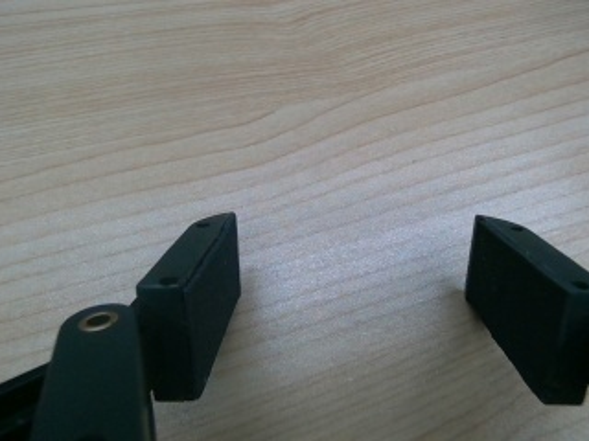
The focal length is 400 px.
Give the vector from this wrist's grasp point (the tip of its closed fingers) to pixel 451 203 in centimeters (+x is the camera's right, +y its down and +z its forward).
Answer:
(3.4, -1.3, 1.1)

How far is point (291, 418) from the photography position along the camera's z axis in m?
0.096

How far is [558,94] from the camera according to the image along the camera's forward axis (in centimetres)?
14.5

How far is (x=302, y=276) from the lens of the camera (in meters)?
0.114

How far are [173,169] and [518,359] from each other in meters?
0.110

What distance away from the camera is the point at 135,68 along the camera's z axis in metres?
0.157

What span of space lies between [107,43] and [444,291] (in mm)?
159

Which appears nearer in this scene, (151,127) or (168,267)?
(168,267)

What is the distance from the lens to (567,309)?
6.3cm

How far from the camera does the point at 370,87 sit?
0.149m

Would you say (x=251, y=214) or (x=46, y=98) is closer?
(x=251, y=214)

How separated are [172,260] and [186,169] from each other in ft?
0.216

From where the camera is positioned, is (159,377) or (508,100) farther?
(508,100)

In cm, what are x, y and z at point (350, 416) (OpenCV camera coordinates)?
(1.4, 4.7, 9.5)

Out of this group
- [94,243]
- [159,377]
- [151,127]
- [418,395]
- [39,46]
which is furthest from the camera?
[39,46]

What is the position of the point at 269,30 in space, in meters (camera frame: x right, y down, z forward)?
(-0.010, -0.079, 0.166)

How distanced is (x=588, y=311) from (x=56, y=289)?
0.126m

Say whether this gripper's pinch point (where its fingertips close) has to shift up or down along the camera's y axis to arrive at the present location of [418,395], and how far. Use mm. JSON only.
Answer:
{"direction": "down", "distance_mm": 36}

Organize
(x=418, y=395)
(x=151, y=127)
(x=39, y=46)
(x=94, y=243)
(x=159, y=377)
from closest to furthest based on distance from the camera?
1. (x=159, y=377)
2. (x=418, y=395)
3. (x=94, y=243)
4. (x=151, y=127)
5. (x=39, y=46)

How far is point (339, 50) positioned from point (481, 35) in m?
0.061

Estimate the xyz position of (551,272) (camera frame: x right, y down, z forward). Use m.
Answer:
(0.045, 0.009, 0.067)

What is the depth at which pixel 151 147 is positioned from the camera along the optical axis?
0.138 meters

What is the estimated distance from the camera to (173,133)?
5.53 inches

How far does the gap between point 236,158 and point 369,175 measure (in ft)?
0.145

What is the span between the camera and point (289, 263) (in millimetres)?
116

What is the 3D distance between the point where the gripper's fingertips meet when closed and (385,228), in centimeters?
1.5

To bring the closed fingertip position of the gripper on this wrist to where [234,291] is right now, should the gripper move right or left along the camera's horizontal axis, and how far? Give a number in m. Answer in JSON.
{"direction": "left", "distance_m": 0.031}
